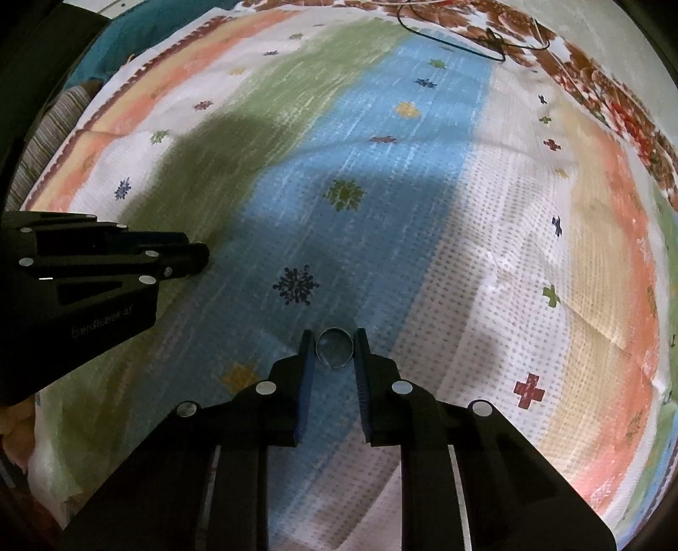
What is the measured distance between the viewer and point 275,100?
185mm

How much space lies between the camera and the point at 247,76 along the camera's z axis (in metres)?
0.204

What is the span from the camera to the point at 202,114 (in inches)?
7.29

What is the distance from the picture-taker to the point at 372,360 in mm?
92

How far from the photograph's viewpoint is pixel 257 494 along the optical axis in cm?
3.9

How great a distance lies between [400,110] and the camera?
0.177 m

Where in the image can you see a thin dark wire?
(462,48)

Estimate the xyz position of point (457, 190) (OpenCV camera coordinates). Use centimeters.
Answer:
(7.4, -5.4, 14.5)

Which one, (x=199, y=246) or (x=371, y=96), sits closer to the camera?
(x=199, y=246)

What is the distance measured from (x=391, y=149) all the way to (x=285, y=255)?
98mm

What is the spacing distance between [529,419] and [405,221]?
0.448 feet

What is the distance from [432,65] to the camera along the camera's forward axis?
8.15 inches

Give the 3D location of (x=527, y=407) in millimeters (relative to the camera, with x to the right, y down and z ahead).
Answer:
(104, 72, 102)

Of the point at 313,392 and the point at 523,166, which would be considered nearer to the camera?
the point at 313,392

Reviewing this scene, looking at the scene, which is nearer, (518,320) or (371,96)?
(518,320)

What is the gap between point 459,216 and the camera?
5.50 inches

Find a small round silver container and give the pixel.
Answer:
(334,349)

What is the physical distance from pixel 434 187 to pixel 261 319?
0.126 meters

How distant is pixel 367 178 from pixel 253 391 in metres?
0.130
